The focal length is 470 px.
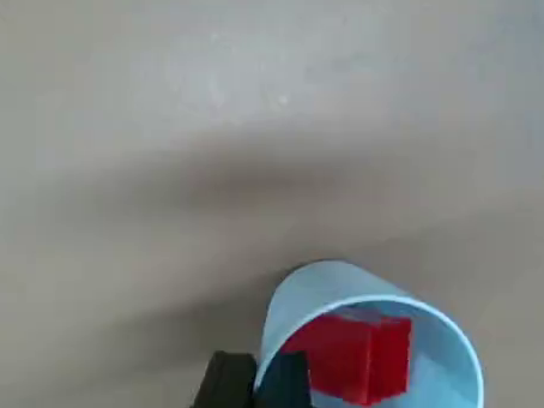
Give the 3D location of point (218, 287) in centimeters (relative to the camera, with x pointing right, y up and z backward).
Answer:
(-2.6, -4.1, -22.5)

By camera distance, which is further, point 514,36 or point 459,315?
point 459,315

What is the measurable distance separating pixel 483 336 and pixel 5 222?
0.241 metres

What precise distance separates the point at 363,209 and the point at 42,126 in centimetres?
15.0

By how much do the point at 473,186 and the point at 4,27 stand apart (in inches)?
8.71

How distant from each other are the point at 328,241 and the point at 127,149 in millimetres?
102

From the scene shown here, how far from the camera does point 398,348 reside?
0.175 metres

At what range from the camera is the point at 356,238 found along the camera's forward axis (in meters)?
0.222

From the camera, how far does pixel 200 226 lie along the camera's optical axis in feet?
0.720

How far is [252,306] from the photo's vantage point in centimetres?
22.6

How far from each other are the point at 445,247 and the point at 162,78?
0.507ft

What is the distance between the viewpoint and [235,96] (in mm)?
211

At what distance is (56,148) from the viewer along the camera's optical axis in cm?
21.2

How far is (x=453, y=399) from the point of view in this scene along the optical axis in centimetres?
15.3

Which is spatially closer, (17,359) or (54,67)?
(54,67)

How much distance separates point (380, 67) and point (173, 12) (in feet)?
0.307

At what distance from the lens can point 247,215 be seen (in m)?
0.219

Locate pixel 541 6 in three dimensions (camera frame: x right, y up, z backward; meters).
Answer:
(0.121, 0.089, -0.208)

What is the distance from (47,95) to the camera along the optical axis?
0.209 metres

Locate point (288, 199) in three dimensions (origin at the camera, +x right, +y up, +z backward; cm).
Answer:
(0.8, 0.2, -21.9)
